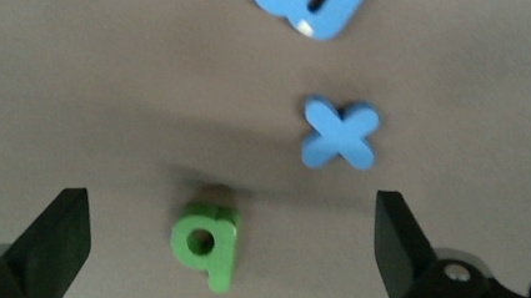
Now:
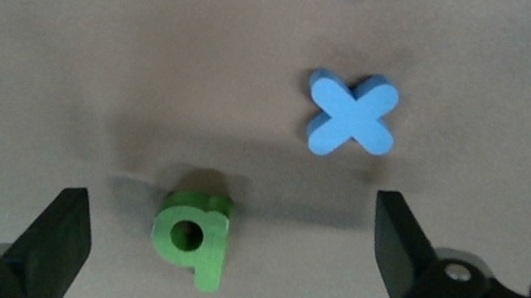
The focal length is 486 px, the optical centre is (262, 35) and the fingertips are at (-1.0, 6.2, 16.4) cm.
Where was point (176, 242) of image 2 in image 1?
[192, 248]
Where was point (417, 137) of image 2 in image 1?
[395, 154]
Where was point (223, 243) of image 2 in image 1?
[232, 248]
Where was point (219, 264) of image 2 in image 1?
[229, 268]
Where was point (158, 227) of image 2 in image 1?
[175, 235]
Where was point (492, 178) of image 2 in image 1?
[463, 189]
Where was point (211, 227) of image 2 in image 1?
[221, 234]
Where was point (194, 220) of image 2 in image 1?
[206, 228]
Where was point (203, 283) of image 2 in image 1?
[215, 285]
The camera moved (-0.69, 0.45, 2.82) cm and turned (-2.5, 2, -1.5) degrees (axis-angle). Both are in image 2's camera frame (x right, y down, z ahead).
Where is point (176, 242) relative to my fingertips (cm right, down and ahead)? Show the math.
Same point in image 1: (192, 248)
Lens distortion: small
With the camera's turn undone = (192, 248) rotated by (2.5, -2, 1.5) degrees = (171, 222)
Shift in y = 222 - 242 = -20 px
Pixels from centre = 222 - 35 = 187 px
Depth = (focal length · move down - pixels from centre · move ahead) / shift = (486 · 0.45 - 187 · 2.82) / (-20) = (218.7 - 527.34) / (-20) = -308.64 / (-20) = 15.4 cm
Right of the camera = (x - centre x) · depth / focal length = (176 - 262) · 15.4 / 486 = -2.7 cm
Down from the camera = (y - centre y) · depth / focal length = (242 - 35) · 15.4 / 486 = 6.6 cm
From the fingertips = (right, down, depth) - fingertips = (-2.7, 6.6, 15.4) - (-1.0, 6.2, 16.4) = (-1.7, 0.4, -1.0) cm
Between the fingers? yes
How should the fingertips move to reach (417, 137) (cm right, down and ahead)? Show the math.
Same point in image 1: (395, 154)
Lens distortion: small
With the camera's turn undone = (395, 154) rotated by (2.5, -2, 1.5) degrees = (373, 134)
Shift in x = 373 - 417 = -44 px
Pixels from centre = 373 - 262 = 111 px
Depth = (focal length · move right - pixels from centre · move ahead) / shift = (486 · (-0.69) - 111 · 2.82) / (-44) = (-335.34 - 313.02) / (-44) = -648.36 / (-44) = 14.7 cm
Right of the camera = (x - centre x) · depth / focal length = (417 - 262) · 14.7 / 486 = 4.7 cm
Down from the camera = (y - centre y) · depth / focal length = (137 - 35) · 14.7 / 486 = 3.1 cm
From the fingertips = (right, down, depth) - fingertips = (4.7, 3.1, 14.7) - (-1.0, 6.2, 16.4) = (5.7, -3.1, -1.7) cm
Between the fingers? no
